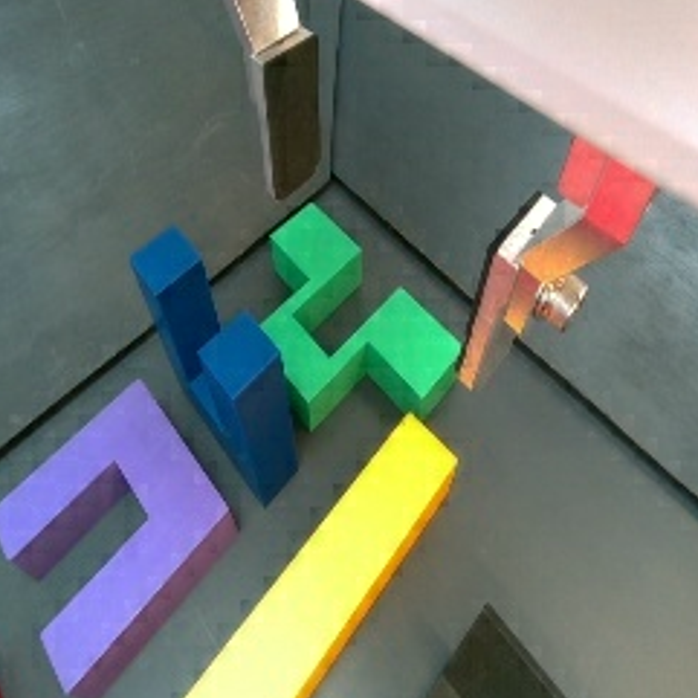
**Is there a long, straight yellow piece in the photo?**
Yes, there is.

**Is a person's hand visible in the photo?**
No, there is no hand in view.

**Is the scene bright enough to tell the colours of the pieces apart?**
Yes, it's well lit.

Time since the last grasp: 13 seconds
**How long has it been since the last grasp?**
13 seconds

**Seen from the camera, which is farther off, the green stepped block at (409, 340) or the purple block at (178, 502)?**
green stepped block

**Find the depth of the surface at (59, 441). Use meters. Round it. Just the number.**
0.31

